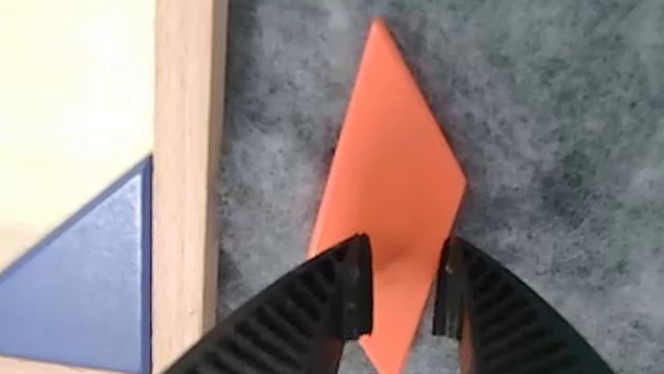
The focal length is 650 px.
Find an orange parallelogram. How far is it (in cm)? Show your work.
Position in the image: (387, 172)
Edge pixels: (325, 186), (453, 223)
Size in pixels = sqrt((453 - 325)**2 + (223 - 186)**2) = 133 px
Physical size ~ 2.6 cm
Distance from the camera = focal length * physical size / size in pixels = 650 * 2.6 / 133 = 12.7 cm
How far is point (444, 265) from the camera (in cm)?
12.3
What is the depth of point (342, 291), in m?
0.11
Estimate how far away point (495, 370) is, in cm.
9.0
